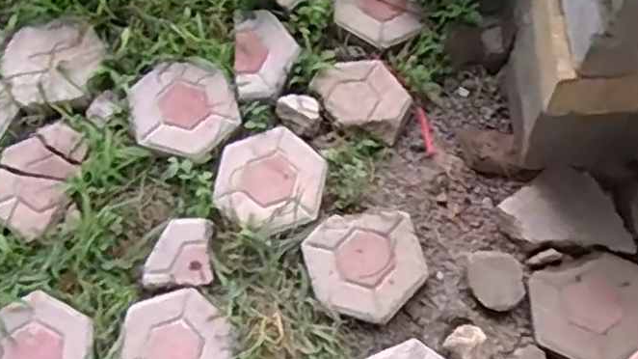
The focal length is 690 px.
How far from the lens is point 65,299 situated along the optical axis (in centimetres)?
121.1

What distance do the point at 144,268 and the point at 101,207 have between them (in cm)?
14.6

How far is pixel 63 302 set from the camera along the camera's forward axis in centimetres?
120.0

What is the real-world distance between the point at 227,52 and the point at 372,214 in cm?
43.7

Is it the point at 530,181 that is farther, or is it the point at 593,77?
the point at 530,181

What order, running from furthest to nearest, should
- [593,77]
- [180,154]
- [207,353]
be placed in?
[180,154] > [207,353] > [593,77]

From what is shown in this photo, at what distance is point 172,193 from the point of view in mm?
1284

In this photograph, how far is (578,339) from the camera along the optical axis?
1154 millimetres

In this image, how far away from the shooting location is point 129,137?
1297mm

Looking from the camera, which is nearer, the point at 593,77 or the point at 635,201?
the point at 593,77

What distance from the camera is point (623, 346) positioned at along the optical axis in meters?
1.124

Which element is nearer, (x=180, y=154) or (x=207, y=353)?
(x=207, y=353)

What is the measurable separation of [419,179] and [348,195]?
0.148 metres

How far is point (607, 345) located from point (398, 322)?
33.9cm

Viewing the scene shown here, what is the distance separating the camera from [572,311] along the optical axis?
46.30 inches

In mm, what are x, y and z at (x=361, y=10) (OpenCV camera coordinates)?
(87, -344, 1409)

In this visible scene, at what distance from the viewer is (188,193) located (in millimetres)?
1273

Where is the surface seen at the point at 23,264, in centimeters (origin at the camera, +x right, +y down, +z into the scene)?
(-52.5, 15.2, 121.2)

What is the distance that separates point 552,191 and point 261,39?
0.625m

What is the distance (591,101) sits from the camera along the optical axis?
41.08 inches

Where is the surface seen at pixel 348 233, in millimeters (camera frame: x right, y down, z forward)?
(52, 95, 1221)

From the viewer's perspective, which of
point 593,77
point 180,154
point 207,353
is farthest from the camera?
point 180,154

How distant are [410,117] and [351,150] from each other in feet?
0.474
